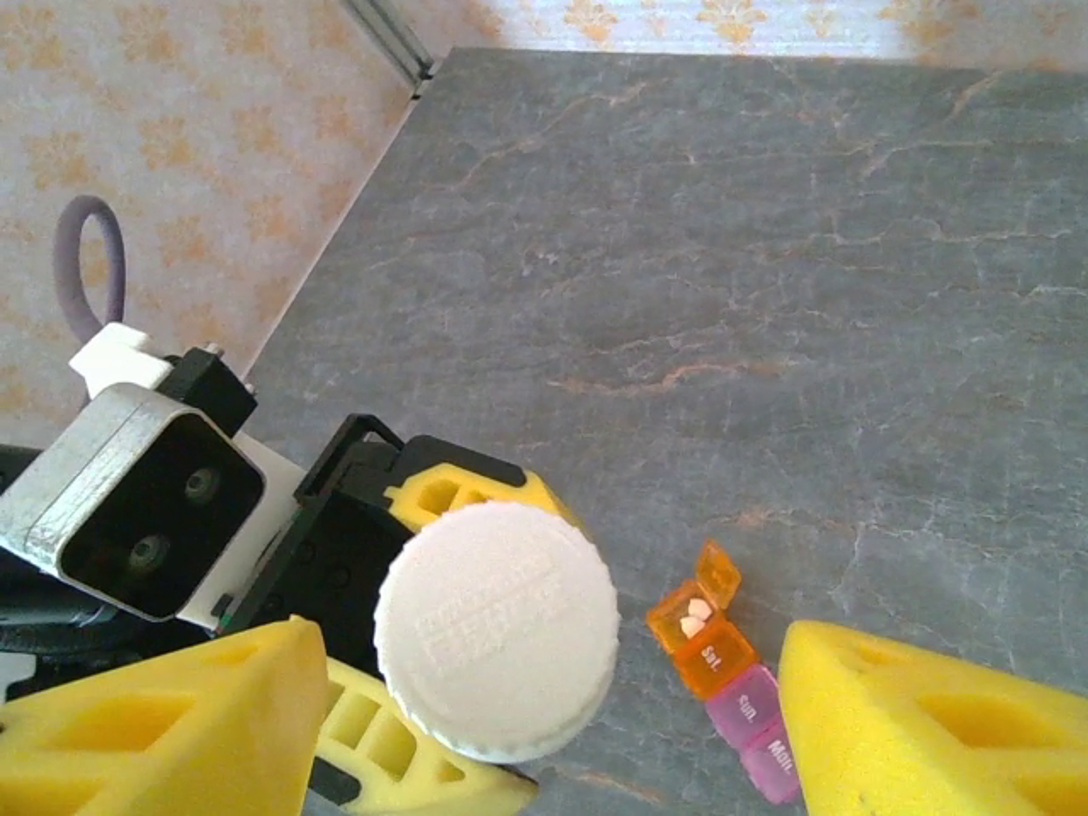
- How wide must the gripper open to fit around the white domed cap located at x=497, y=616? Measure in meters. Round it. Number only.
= 0.04
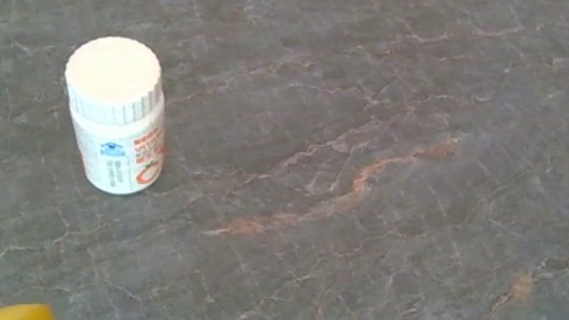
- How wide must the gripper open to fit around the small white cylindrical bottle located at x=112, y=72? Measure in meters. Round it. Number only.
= 0.04
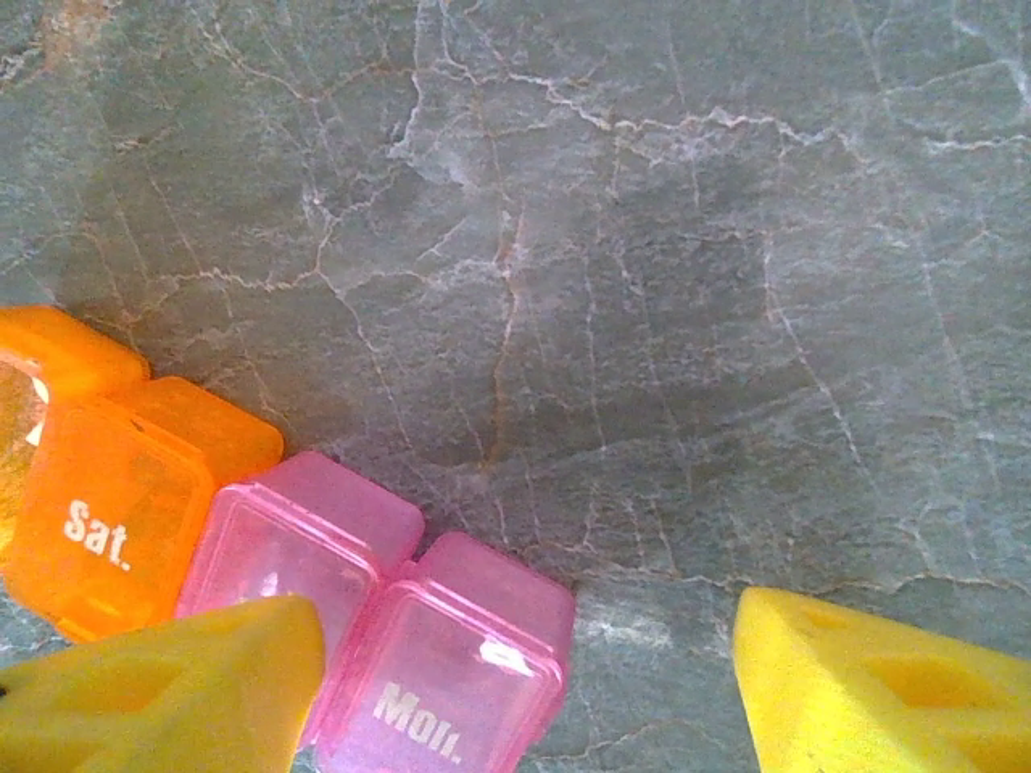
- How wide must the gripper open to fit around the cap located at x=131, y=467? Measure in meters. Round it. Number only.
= 0.03
